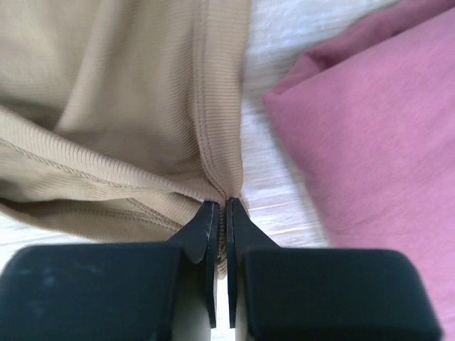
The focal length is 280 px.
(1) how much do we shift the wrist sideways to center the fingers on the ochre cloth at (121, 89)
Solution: 4.9 cm to the left
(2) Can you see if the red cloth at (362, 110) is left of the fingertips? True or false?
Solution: false
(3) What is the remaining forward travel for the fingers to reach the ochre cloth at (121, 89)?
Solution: roughly 3.3 cm
